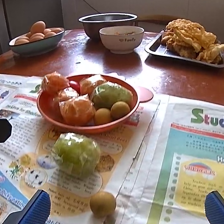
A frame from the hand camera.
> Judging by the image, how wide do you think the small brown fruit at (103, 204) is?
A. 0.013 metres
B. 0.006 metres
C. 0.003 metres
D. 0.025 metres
D
